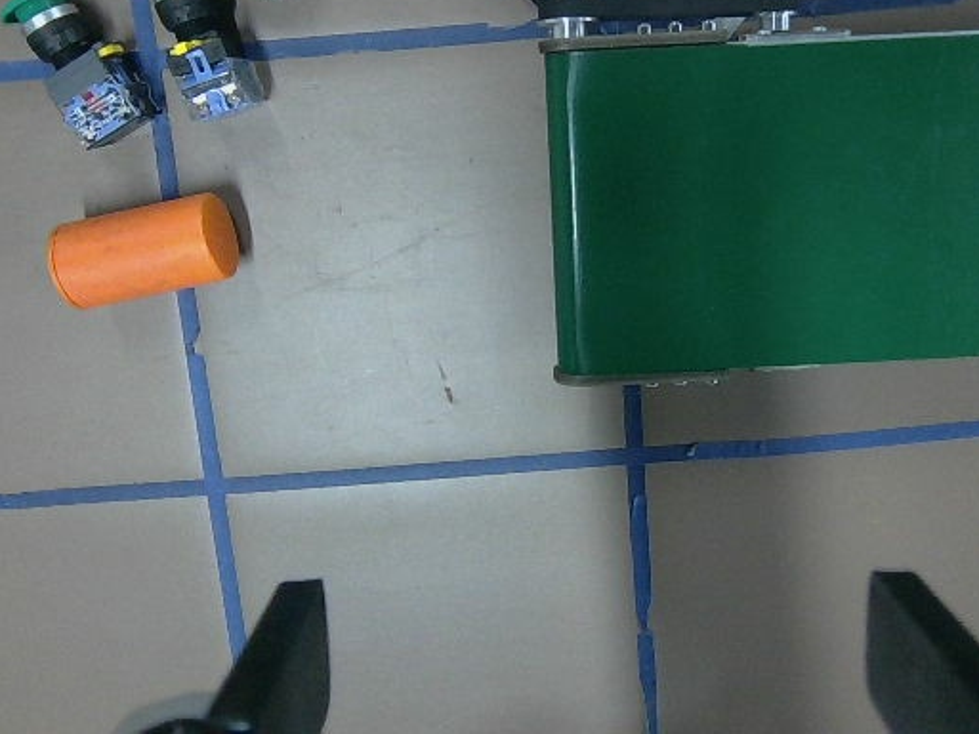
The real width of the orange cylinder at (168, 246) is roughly 0.043 metres.
